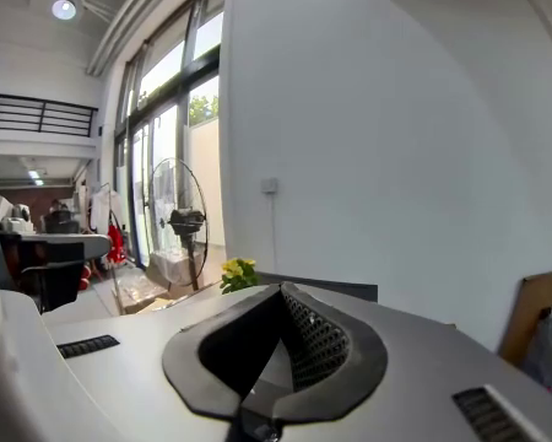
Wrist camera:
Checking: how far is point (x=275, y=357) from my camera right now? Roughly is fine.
~35 centimeters

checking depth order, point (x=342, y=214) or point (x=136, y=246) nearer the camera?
point (x=342, y=214)

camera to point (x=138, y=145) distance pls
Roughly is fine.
~251 centimeters

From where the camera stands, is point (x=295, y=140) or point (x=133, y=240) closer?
point (x=295, y=140)

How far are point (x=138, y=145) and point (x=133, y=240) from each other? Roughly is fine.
~162 centimeters

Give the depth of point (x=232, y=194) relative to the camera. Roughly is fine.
~119 centimeters

